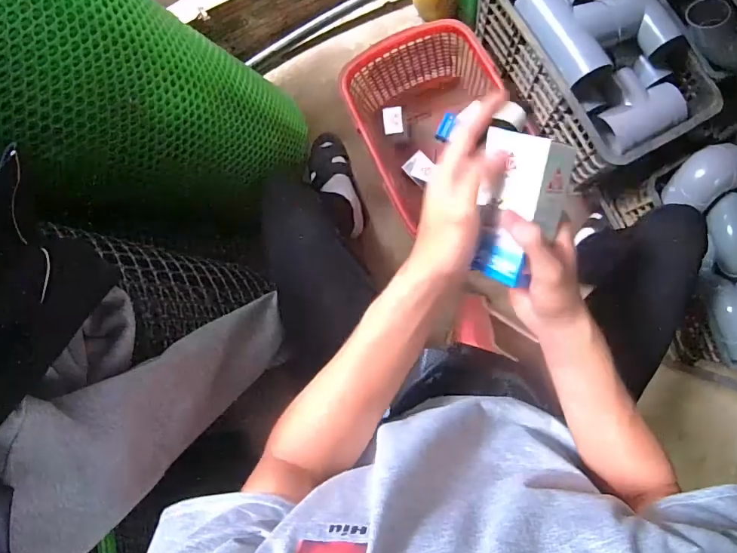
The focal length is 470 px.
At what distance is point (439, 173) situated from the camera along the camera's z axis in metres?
0.374

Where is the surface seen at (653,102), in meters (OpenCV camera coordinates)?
(0.545, -0.331, 0.726)

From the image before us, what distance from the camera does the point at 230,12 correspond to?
3.525 ft

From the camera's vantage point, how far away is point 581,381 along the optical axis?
0.385m

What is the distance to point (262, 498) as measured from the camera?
0.320 m

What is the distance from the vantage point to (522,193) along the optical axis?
349 millimetres

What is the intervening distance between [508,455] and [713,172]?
0.736 m

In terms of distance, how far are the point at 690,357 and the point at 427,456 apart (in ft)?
2.832

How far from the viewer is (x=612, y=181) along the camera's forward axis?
0.922m

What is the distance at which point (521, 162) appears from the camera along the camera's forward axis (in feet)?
1.135

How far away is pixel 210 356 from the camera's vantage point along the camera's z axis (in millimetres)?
501

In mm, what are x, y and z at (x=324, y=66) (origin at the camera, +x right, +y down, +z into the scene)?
(-130, -573, 1182)

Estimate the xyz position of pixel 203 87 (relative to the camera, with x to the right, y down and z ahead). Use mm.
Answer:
(-297, -327, 737)

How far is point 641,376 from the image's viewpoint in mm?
979

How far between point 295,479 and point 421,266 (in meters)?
0.210

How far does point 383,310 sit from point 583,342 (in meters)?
0.178
